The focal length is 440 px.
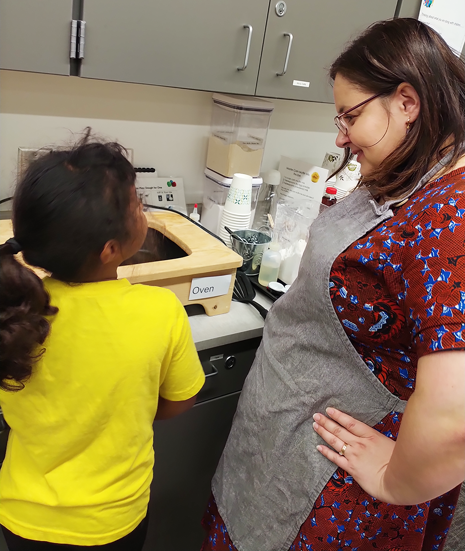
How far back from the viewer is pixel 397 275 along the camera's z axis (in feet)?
2.07

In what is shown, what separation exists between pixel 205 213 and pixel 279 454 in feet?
3.24

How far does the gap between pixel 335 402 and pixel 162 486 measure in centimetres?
64

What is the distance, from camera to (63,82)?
1273 mm

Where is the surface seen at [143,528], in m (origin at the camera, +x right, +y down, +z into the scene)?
(-0.17, 0.48, 0.83)

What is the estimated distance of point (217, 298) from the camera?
110 centimetres

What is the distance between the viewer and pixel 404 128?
0.73 m

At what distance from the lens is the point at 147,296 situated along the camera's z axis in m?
0.65

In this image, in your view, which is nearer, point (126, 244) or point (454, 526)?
point (126, 244)

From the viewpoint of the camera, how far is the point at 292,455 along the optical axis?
0.82 m

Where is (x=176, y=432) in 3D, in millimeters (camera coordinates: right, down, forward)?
(-142, 401, 1118)

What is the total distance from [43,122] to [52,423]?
0.98 meters

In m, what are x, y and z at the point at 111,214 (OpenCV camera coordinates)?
(-0.17, -0.08, 0.60)

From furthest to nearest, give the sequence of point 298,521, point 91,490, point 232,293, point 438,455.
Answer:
point 232,293 → point 298,521 → point 91,490 → point 438,455

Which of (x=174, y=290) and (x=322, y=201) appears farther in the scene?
(x=322, y=201)

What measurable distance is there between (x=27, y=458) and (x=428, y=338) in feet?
2.06

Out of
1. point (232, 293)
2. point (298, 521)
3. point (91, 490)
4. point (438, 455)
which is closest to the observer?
point (438, 455)

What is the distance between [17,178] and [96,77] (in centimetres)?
43

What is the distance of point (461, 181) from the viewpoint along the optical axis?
62 cm

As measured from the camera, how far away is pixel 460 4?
1.52 meters

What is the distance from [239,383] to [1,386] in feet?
2.28

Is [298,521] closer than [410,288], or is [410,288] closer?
[410,288]

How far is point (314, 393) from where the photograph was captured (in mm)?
801
